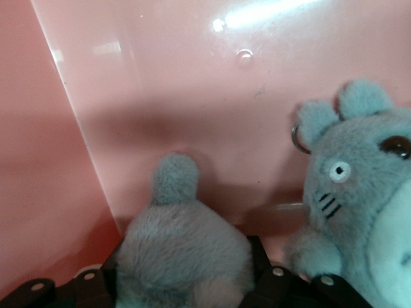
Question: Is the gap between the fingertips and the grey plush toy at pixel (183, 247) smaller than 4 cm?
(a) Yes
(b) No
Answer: (b) No

